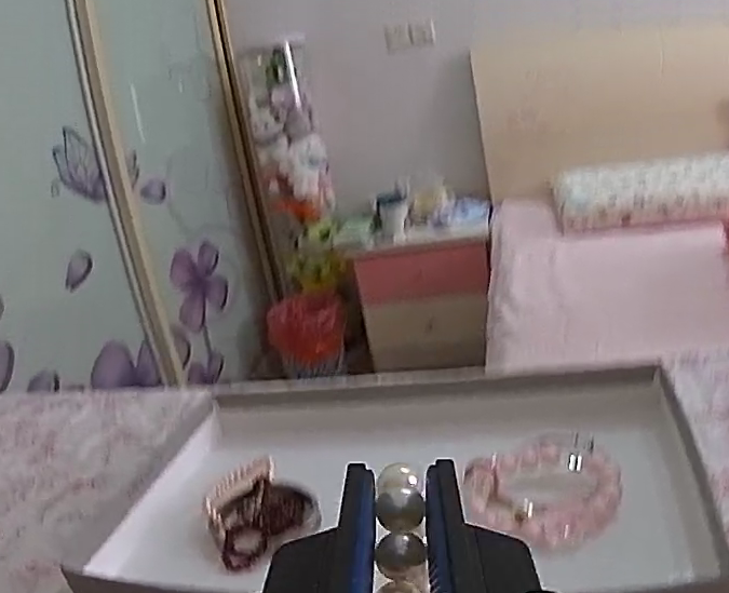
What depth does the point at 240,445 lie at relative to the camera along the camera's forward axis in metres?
0.47

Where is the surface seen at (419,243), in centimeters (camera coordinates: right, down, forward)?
(17.1, -16.5, 207.5)

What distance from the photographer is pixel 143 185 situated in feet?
5.86

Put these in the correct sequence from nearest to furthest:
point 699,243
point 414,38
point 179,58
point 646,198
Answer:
1. point 699,243
2. point 646,198
3. point 179,58
4. point 414,38

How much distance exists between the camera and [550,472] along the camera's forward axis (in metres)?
0.36

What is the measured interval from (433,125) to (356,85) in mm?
310

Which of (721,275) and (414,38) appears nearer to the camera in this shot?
(721,275)

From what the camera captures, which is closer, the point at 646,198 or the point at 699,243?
the point at 699,243

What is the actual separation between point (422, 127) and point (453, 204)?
1.008ft

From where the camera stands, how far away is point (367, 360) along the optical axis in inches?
91.19

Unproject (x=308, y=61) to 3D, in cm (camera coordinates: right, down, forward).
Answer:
(-20.9, -85.1, 230.6)

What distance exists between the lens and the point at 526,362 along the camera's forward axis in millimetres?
1186

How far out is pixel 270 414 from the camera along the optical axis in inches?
18.73

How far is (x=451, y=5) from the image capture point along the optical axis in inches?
84.31

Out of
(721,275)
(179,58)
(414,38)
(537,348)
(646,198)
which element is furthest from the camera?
(414,38)

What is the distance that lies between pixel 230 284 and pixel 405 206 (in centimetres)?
64.5

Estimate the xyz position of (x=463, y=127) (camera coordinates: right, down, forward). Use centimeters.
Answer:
(34.4, -59.3, 227.6)

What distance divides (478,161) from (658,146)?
0.63m

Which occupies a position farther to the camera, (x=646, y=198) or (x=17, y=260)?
(x=646, y=198)

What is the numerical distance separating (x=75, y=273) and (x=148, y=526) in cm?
126.0

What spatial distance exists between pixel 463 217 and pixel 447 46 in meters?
0.61

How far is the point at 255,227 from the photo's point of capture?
2477 mm

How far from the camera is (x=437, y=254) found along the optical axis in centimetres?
207.2
